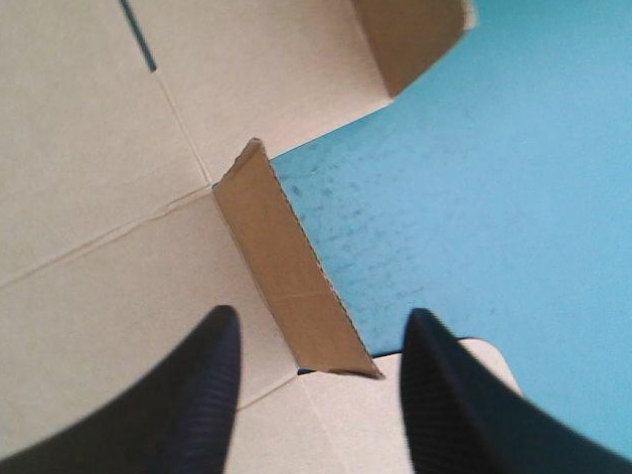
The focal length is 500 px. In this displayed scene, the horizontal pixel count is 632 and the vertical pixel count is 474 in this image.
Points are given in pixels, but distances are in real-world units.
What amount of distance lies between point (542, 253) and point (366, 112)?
0.123 m

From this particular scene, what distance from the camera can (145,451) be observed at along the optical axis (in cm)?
6.5

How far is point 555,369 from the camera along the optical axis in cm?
27.4

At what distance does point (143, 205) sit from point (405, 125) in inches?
5.45

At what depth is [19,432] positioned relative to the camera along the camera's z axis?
0.233 m

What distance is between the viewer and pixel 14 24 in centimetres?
22.9

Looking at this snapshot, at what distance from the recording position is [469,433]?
75 millimetres

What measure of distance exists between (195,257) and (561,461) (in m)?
0.201

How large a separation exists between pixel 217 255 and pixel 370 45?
0.134 meters

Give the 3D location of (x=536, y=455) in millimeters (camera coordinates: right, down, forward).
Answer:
(28, 28, 66)

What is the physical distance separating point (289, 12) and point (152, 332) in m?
0.173

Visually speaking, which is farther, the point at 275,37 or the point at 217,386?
the point at 275,37

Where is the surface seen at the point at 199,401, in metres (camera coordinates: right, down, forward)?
(-0.019, 0.027, 0.085)

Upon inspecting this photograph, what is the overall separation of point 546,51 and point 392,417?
0.213m

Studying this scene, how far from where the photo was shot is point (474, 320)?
0.876 feet

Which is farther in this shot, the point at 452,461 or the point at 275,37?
the point at 275,37

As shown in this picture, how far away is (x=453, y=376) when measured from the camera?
0.089 meters

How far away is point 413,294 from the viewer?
0.858 ft

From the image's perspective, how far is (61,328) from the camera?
235 mm

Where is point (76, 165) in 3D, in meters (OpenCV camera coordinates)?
(-0.113, -0.034, 0.235)
